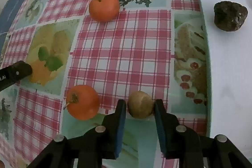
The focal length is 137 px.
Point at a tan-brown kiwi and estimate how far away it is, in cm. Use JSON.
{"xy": [140, 105], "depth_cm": 11.6}
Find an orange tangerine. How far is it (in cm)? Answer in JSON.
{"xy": [82, 102], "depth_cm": 11.5}
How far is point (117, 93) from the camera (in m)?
0.140
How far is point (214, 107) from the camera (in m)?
0.115
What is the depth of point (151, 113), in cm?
12.0
